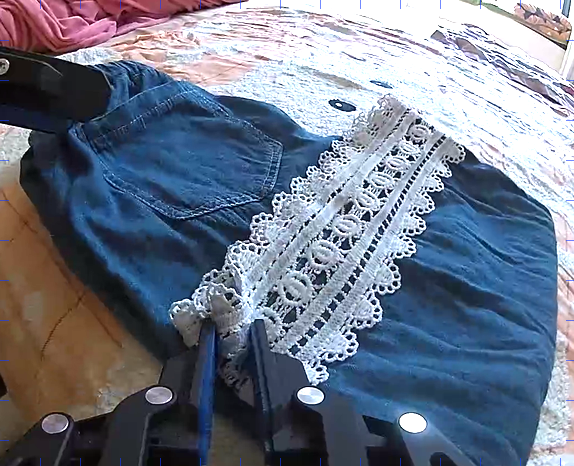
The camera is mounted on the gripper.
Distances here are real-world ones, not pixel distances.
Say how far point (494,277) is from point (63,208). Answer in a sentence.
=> Point (494,277) and point (63,208) are 21.3 cm apart.
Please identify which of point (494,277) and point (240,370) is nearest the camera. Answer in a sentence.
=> Comparing point (494,277) with point (240,370), the nearer to the camera is point (240,370).
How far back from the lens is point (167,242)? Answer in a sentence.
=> The estimated depth of point (167,242) from the camera is 14.5 cm.
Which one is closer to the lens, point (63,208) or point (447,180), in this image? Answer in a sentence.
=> Between point (63,208) and point (447,180), the one more in the foreground is point (63,208).
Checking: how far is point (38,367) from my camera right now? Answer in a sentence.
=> Point (38,367) lies at roughly 11.5 cm from the camera.
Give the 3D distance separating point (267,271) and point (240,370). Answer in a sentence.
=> The distance separating point (267,271) and point (240,370) is roughly 4.3 cm.
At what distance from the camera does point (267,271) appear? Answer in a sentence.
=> Relative to the camera, point (267,271) sits at a depth of 13.8 cm.
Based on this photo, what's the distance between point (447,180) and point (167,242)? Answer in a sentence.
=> The distance from point (447,180) to point (167,242) is 16.3 cm.
